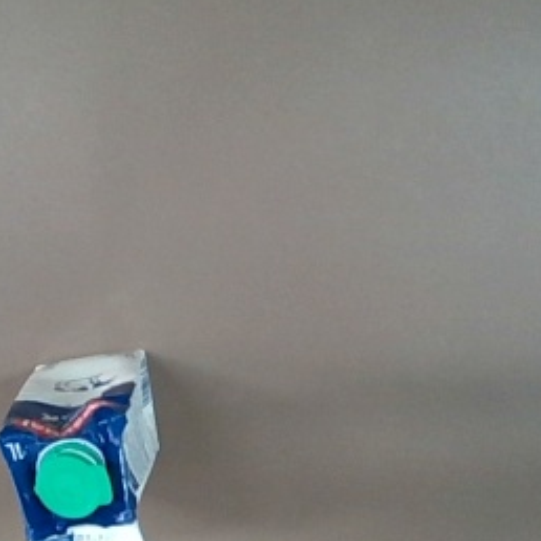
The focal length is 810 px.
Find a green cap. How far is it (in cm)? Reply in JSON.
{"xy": [72, 483], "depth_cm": 35.3}
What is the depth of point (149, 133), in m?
0.528
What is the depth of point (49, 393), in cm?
46.1
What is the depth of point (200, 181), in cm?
53.1
